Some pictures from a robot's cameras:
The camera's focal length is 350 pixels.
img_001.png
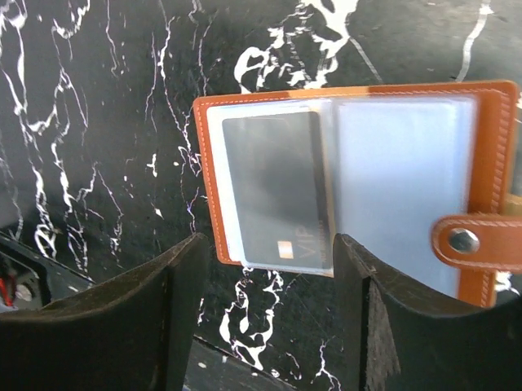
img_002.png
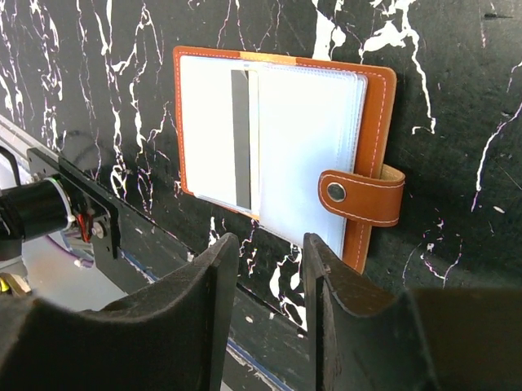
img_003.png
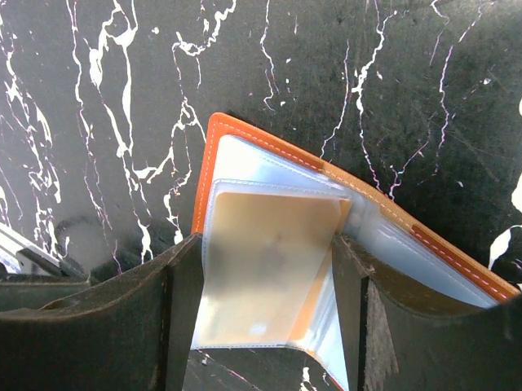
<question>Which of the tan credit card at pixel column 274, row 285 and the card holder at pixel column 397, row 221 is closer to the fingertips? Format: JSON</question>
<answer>{"answer": "tan credit card"}</answer>
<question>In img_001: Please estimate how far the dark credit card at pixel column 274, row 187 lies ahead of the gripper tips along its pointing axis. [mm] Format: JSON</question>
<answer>{"answer_mm": 44}</answer>
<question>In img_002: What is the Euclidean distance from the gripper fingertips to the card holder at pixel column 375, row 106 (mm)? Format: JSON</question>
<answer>{"answer_mm": 73}</answer>
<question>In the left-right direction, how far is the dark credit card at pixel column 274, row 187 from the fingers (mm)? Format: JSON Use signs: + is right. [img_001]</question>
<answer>{"right_mm": 2}</answer>
